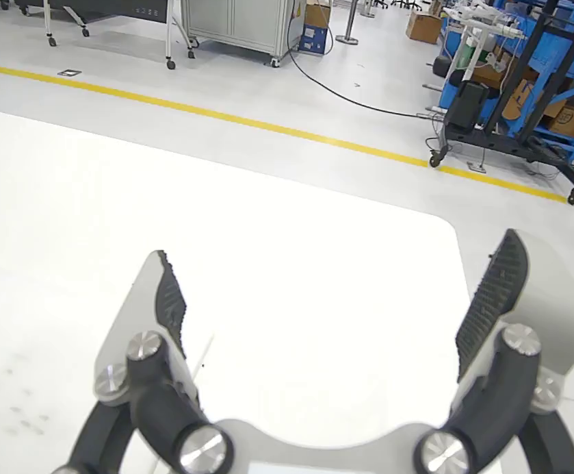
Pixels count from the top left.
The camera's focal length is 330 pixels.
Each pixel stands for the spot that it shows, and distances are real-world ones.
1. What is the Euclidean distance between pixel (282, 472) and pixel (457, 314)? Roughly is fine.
38 centimeters
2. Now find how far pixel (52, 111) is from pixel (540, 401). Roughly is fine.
271 centimeters
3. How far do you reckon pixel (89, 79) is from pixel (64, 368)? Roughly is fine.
296 centimeters
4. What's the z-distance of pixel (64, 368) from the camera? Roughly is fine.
29 centimeters
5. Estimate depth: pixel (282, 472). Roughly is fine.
5 centimeters
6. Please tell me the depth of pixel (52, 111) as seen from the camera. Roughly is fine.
213 centimeters
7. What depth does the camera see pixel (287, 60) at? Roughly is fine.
349 centimeters
